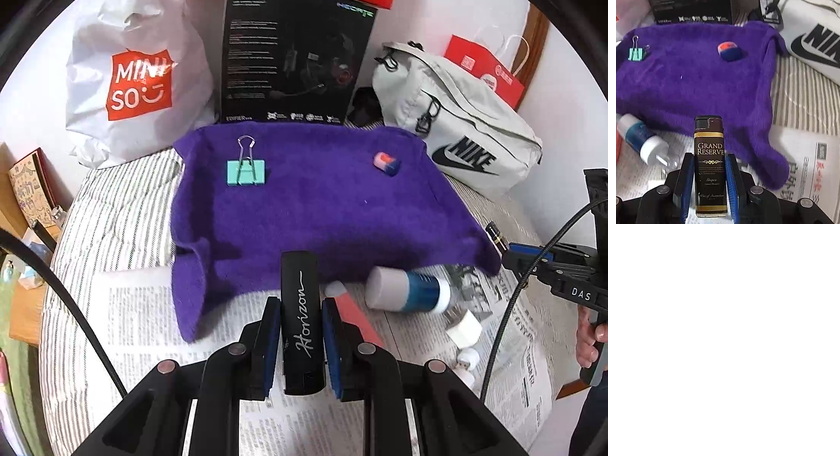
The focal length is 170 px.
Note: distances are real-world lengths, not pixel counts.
How far is the spot at pixel <621, 207> away from the spot at pixel <783, 205>? A rough figure will do.
Answer: About 82 mm
Which is at a greater distance from the camera, the spot at pixel <783, 205> or the spot at pixel <709, 90>?
Answer: The spot at pixel <709, 90>
Order the spot at pixel <683, 113> and the spot at pixel <811, 175> by distance to the camera: which is closest?
Answer: The spot at pixel <811, 175>
How far is the spot at pixel <823, 144> from me, looking through this camera? A rough figure will do.
Answer: About 180 mm
farther from camera: the spot at pixel <621, 207> or the spot at pixel <824, 153>?
Answer: The spot at pixel <824, 153>
